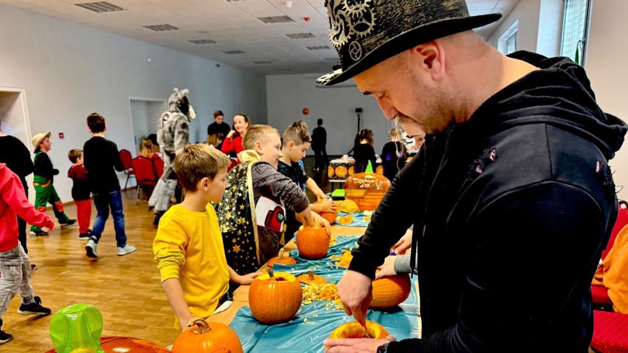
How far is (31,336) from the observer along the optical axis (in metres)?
2.94

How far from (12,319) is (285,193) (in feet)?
9.12

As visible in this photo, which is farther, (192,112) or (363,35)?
(192,112)

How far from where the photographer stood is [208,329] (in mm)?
1244

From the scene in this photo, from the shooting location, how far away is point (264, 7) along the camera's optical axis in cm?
741

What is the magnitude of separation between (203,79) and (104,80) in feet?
15.4

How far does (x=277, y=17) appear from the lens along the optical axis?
27.0 feet

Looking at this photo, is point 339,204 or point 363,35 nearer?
point 363,35

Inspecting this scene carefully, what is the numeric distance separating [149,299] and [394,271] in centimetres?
281

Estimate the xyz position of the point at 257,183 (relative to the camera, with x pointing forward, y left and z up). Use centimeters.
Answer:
(244, 37, -4)

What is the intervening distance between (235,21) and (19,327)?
712cm

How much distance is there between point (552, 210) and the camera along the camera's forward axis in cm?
51

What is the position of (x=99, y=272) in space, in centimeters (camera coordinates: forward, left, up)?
(421, 241, -108)

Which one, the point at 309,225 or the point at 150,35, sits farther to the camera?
the point at 150,35

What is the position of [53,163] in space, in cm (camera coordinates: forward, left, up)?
(772, 537, 27)

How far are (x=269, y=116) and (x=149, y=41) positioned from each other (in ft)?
30.3

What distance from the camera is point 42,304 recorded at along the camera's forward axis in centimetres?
347

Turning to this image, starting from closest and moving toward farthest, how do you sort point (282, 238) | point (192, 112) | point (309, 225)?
point (309, 225)
point (282, 238)
point (192, 112)

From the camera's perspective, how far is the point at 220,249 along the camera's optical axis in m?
2.00

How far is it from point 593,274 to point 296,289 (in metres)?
1.14

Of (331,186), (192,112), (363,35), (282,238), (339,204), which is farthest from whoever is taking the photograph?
(331,186)

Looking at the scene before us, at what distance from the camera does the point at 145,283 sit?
12.8 ft

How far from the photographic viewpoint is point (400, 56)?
0.67 m
